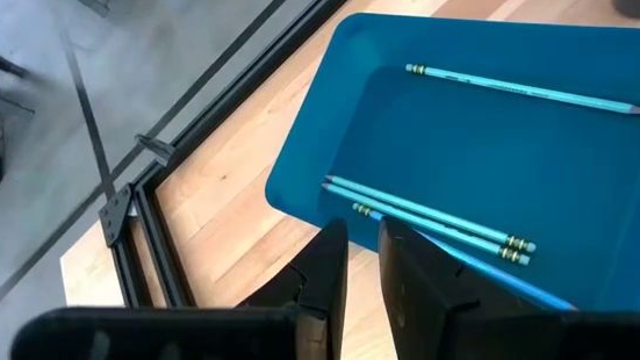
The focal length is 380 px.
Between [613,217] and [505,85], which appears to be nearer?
[613,217]

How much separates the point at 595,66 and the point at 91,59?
3.005 meters

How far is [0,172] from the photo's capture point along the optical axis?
8.783 feet

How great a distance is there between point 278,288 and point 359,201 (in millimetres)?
278

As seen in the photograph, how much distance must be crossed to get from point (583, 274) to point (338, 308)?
25.4cm

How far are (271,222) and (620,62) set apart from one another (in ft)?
1.029

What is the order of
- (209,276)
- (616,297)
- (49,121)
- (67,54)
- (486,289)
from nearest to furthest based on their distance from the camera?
(486,289), (616,297), (209,276), (49,121), (67,54)

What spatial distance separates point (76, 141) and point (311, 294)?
2.750m

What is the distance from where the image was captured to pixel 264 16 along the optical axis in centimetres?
184.0

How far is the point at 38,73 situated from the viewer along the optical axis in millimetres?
2889

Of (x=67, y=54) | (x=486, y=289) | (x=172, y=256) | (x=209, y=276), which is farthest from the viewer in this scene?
(x=67, y=54)

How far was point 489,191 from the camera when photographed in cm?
29.8

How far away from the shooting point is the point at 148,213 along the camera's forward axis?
1.503 ft

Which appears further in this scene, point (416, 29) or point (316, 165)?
point (316, 165)

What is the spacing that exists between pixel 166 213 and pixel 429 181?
324mm

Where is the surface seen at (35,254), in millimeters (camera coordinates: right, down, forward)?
(-1658, 436, 2178)

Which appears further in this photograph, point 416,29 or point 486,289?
point 416,29

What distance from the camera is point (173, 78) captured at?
2.049m

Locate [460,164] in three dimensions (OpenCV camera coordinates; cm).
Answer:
(11.8, -1.3, 31.5)

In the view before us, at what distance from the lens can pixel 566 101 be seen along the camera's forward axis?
0.286 m

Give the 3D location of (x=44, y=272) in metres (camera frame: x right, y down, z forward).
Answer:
(-1.533, 0.514, 2.084)

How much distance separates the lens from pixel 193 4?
2178mm

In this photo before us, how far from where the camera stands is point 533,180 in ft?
0.933
